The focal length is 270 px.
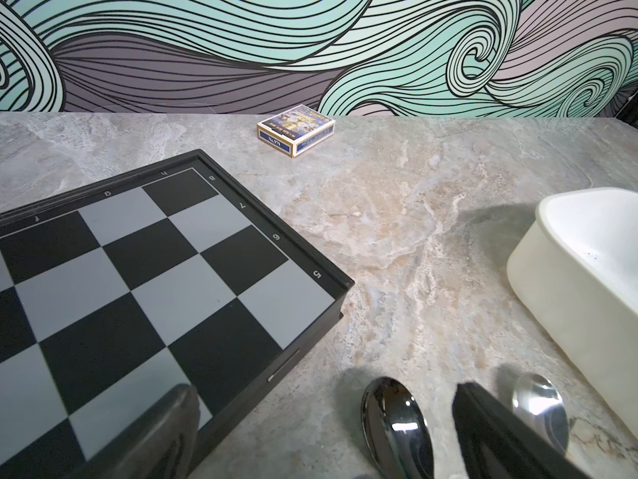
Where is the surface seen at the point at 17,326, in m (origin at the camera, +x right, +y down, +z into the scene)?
(-0.142, 0.039, 0.130)

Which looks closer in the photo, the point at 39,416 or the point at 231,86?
the point at 39,416

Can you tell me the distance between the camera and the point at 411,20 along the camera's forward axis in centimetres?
39.4

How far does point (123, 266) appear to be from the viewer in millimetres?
157

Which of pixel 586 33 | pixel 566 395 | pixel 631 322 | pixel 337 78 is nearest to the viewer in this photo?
pixel 631 322

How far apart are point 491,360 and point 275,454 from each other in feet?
0.51

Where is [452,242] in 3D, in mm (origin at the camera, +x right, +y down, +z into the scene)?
(133, 3, 263)

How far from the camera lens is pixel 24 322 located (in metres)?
0.13

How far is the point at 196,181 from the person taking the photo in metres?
0.21

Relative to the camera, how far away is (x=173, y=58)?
350 mm

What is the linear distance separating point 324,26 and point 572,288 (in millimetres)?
396

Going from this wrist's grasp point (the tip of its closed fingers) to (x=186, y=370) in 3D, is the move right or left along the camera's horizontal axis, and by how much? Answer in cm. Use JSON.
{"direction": "left", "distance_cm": 6.3}

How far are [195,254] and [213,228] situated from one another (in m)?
0.02

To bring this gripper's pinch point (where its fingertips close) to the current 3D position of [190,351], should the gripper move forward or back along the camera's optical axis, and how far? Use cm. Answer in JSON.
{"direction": "forward", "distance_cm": 3.5}

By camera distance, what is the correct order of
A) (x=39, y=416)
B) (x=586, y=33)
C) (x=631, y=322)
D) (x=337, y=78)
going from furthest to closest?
(x=586, y=33), (x=337, y=78), (x=631, y=322), (x=39, y=416)

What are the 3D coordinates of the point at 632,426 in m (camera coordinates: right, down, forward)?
(0.195, 0.109, 0.159)

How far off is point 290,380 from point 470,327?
140 millimetres

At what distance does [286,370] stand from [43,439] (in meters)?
0.10

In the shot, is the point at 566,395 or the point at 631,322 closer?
the point at 631,322

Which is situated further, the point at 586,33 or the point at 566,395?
the point at 586,33

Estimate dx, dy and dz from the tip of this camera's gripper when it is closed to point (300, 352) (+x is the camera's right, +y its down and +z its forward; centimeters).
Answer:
(-1.3, 1.2, 6.6)

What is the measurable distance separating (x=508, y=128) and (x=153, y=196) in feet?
1.85

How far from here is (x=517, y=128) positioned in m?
0.48

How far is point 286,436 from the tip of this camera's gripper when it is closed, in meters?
0.07

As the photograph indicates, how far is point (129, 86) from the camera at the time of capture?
35.6 centimetres

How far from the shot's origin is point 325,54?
1.286 ft

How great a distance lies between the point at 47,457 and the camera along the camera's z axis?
10.0 cm
